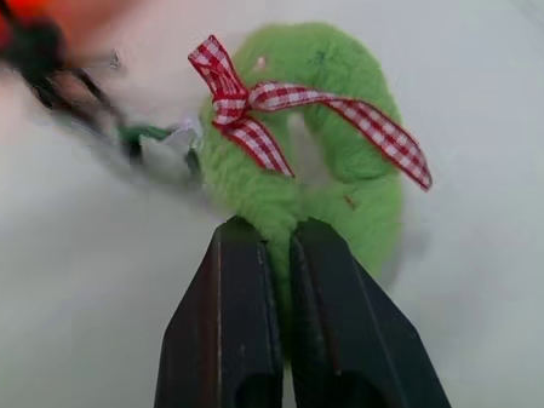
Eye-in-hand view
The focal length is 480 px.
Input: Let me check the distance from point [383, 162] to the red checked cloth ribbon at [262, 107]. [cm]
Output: Best guess: 3.1 cm.
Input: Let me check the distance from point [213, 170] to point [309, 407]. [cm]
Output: Best guess: 4.7 cm.
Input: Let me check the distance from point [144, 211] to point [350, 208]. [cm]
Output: Best guess: 4.7 cm.
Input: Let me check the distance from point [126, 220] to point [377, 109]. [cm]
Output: Best guess: 6.3 cm.
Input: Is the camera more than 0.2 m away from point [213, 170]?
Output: no
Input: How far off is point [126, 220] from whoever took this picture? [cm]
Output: Roughly 10.8 cm from the viewpoint.
